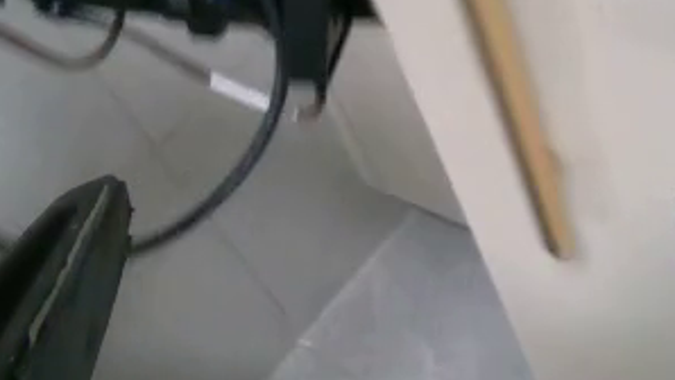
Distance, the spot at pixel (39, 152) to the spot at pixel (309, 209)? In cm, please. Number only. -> 37.2
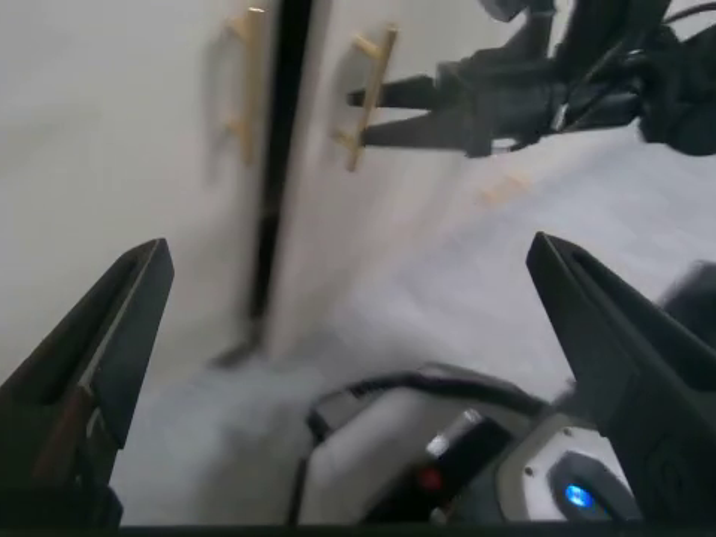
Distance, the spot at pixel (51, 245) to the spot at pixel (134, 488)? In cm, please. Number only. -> 49.0
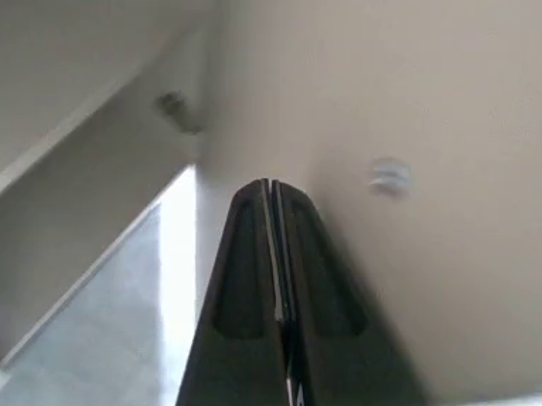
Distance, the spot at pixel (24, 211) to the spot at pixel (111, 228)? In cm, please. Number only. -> 10.8
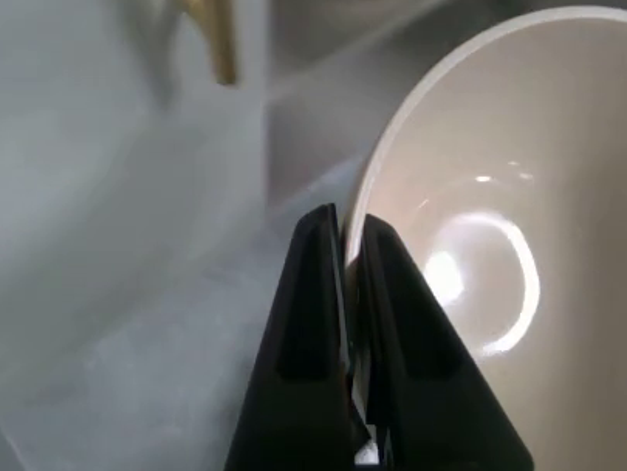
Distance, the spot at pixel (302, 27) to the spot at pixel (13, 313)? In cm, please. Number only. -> 29.6
